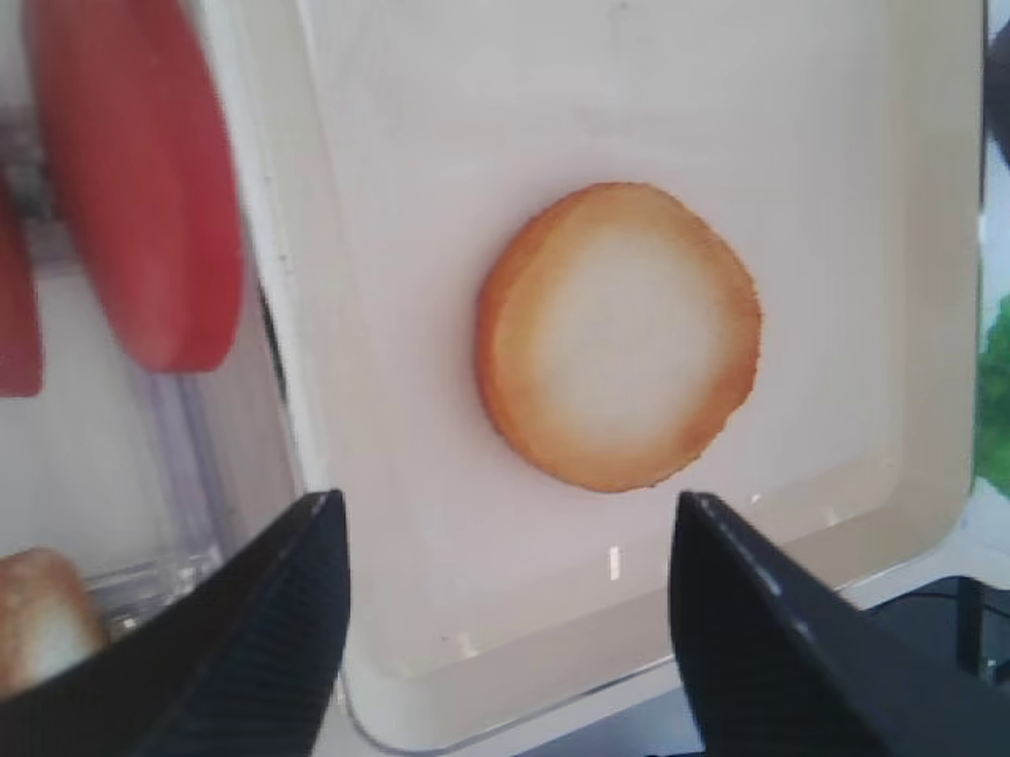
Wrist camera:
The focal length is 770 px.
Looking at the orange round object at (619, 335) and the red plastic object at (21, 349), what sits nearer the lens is the red plastic object.
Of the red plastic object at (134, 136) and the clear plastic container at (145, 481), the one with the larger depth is the clear plastic container.
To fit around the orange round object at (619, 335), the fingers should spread 9 cm.
